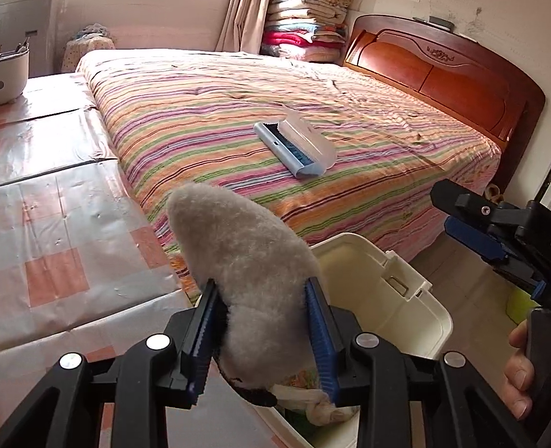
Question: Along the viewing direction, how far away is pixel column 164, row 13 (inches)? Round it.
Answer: approximately 78 in

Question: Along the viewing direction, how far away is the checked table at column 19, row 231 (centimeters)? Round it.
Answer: approximately 22 cm

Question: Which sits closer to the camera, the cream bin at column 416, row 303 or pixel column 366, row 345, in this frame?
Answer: pixel column 366, row 345

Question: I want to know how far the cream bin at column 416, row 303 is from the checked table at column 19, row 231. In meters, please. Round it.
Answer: approximately 0.43 m

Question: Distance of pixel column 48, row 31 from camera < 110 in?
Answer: yes

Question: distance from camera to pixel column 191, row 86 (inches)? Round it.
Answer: approximately 27 in

